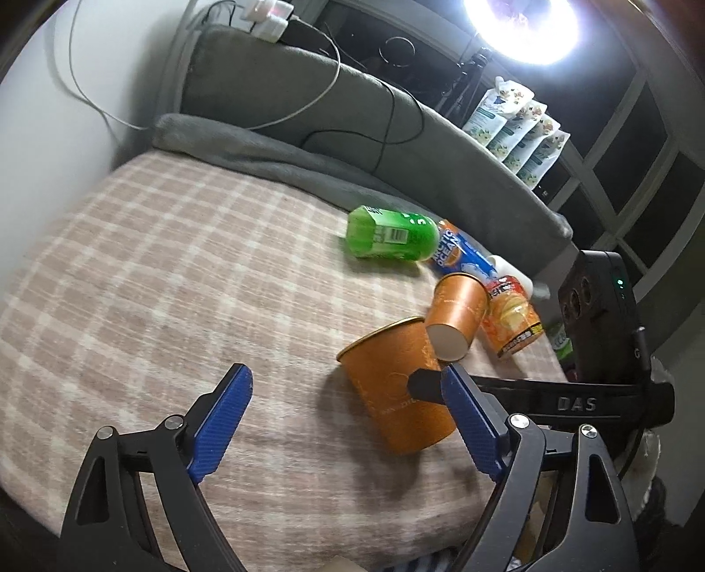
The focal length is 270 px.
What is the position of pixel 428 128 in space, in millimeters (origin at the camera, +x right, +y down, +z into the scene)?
(122, -247, 341)

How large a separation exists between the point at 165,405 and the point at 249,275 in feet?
0.438

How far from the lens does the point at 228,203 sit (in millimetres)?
277

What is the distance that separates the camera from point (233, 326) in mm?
189

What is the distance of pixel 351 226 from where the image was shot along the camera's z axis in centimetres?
32.0

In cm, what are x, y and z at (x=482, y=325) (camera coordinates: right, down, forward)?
(18.7, 4.5, 34.3)

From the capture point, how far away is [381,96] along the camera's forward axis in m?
0.309

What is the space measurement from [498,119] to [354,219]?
46.9 cm

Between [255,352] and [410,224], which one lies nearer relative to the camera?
[255,352]

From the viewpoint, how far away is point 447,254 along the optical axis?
37.7 cm

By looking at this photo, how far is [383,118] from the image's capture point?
33.2cm

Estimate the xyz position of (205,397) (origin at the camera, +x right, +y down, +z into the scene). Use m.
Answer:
(-0.051, 0.038, 0.083)

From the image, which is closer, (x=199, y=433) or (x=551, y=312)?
(x=199, y=433)

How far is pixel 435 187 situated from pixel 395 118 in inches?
5.37

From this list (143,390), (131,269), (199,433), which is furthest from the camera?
(131,269)

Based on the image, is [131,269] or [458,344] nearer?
[131,269]

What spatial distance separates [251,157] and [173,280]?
8.96 inches

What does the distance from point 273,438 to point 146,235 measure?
20.6 cm

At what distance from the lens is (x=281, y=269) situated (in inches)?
9.96

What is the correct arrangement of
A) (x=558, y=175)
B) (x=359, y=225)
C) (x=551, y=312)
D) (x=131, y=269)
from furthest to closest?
(x=558, y=175) → (x=551, y=312) → (x=359, y=225) → (x=131, y=269)

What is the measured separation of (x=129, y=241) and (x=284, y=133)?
0.276 metres

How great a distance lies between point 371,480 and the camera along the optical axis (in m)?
0.156

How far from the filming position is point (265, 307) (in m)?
0.215
